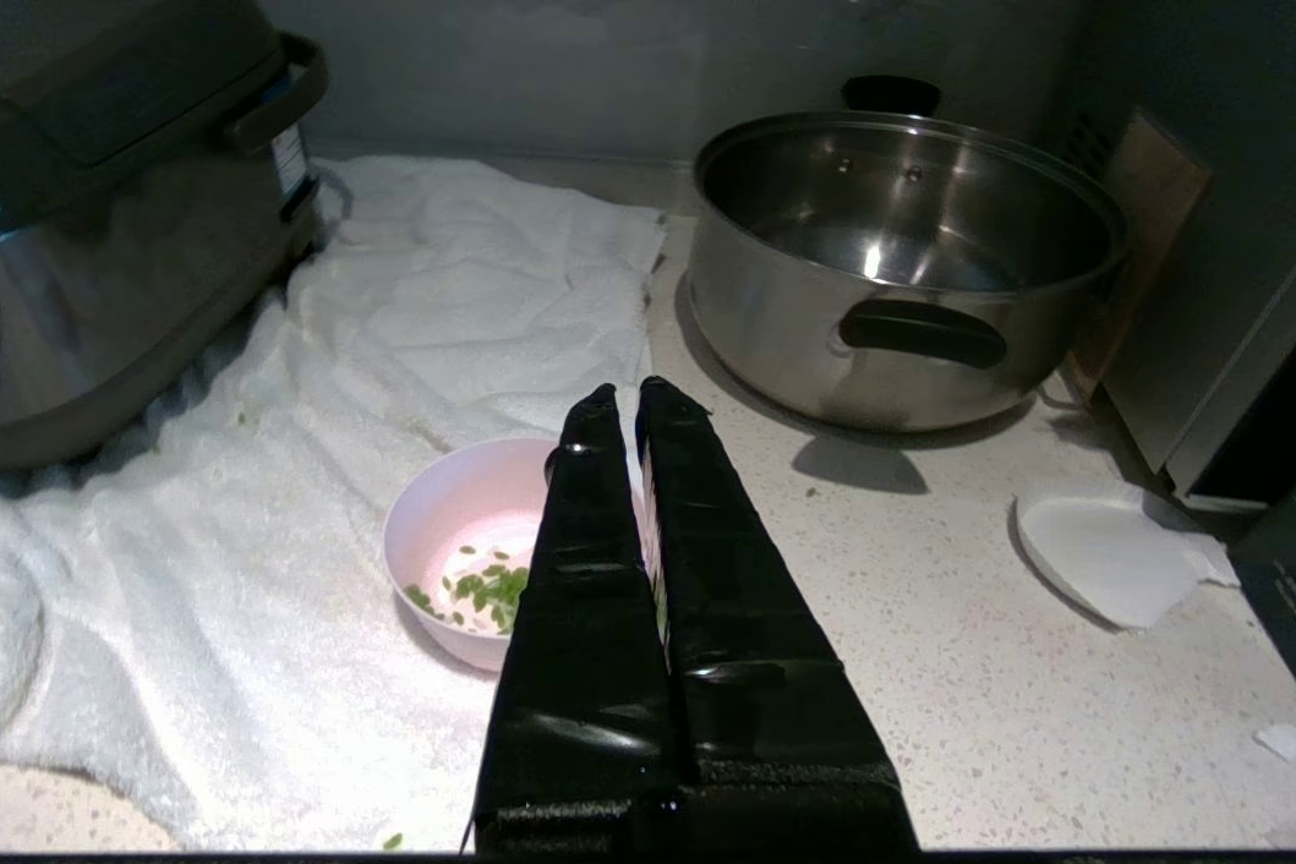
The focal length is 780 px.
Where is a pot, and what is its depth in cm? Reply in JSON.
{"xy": [909, 246], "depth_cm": 56.2}
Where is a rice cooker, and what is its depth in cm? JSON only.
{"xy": [55, 187], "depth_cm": 34.0}
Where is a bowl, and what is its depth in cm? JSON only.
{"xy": [463, 518], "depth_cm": 39.3}
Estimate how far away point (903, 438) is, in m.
0.474
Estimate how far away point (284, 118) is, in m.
0.471
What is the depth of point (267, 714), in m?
0.328
